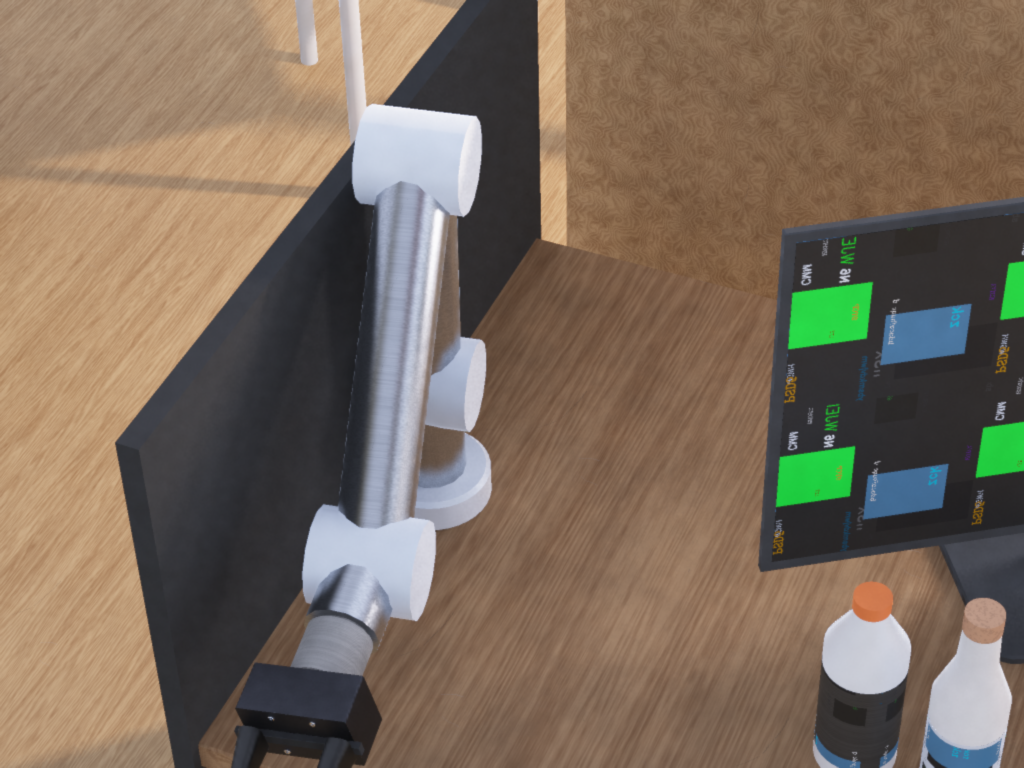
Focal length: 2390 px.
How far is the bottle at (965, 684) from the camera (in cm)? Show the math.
Actual size ≈ 5.4 cm
Endpoints: (936, 680), (1009, 691)
Size in the image = √((1009 - 936)² + (691 - 680)²) = 74 px
Distance from the camera = focal length · actual size / size in the image = 2390 · 5.4 / 74 = 174.4 cm
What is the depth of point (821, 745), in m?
1.918
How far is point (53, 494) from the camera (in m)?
3.213
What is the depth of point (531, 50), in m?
2.280
